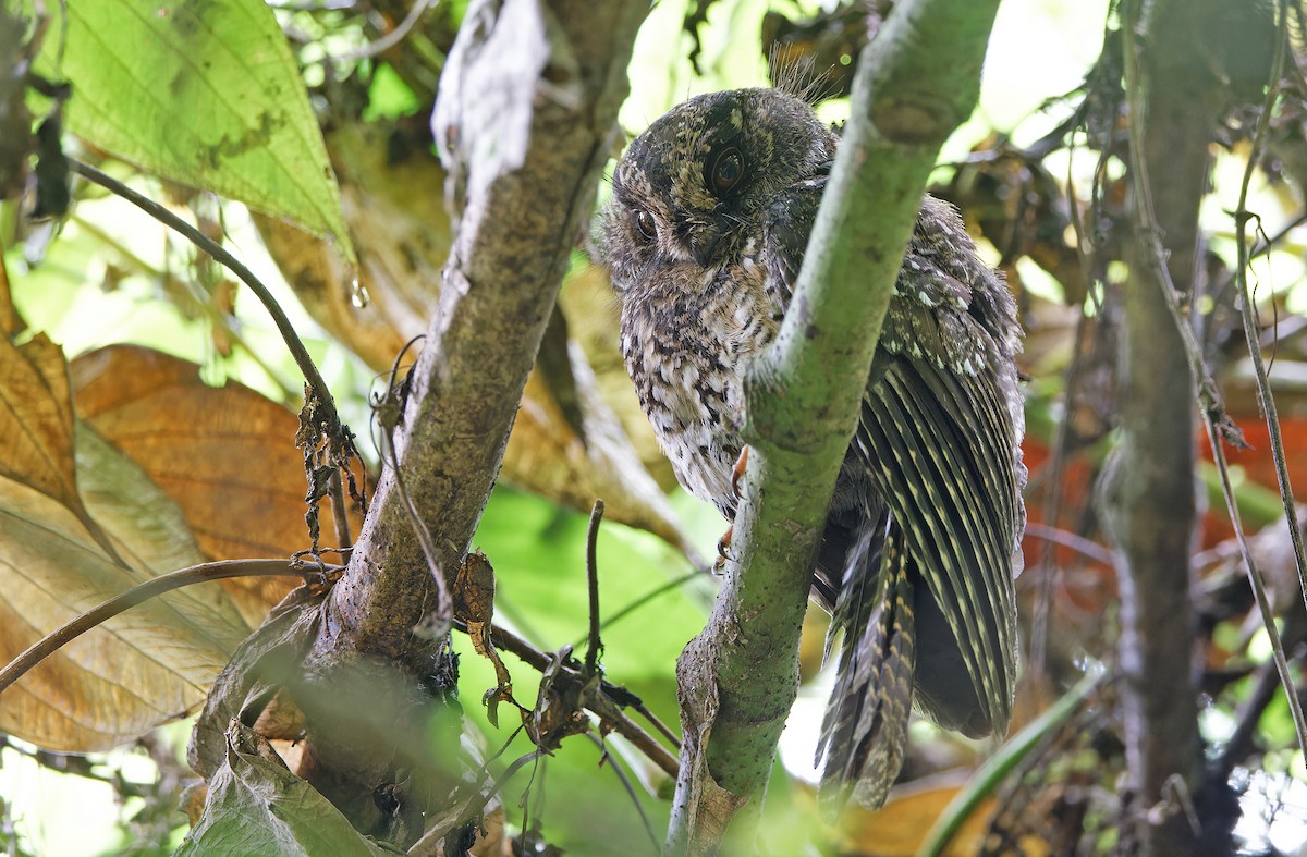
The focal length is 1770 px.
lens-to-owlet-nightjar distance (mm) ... 419
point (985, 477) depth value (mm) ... 435
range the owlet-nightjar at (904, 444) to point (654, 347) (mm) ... 86
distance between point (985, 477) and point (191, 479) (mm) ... 194
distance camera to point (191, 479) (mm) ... 429
